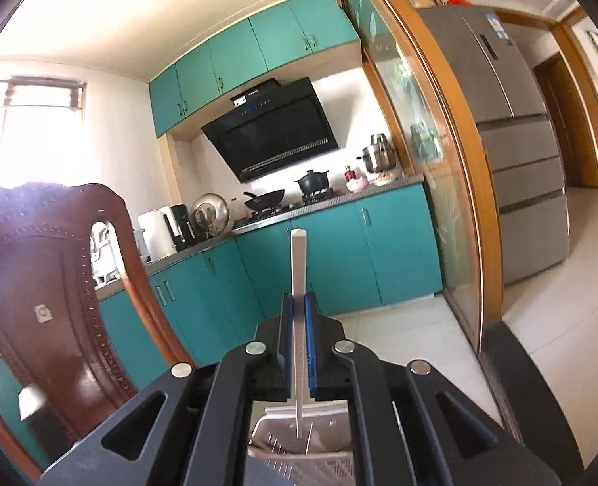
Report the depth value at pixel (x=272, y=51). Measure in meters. 1.34 m
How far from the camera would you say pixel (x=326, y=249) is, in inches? 59 in
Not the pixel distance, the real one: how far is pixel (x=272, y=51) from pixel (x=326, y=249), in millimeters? 1449 mm
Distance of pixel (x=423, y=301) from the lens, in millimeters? 1413 mm
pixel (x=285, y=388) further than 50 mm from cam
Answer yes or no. yes
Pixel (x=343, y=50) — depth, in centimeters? 130 cm
